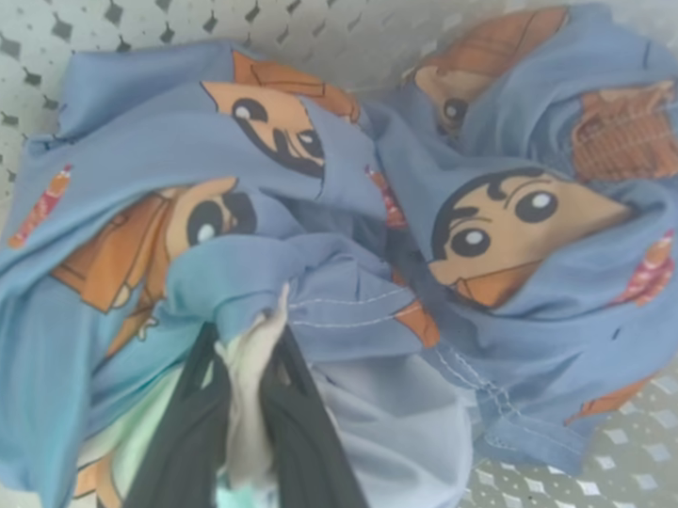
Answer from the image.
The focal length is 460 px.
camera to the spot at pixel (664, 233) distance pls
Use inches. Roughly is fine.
5 in
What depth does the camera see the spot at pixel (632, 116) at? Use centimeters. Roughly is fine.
13 cm
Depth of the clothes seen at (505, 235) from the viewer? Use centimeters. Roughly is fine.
13 cm
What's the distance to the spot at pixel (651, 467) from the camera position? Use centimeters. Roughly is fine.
19 cm
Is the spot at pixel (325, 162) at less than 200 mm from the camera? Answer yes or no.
yes
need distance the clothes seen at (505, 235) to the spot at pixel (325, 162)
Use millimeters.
52 mm
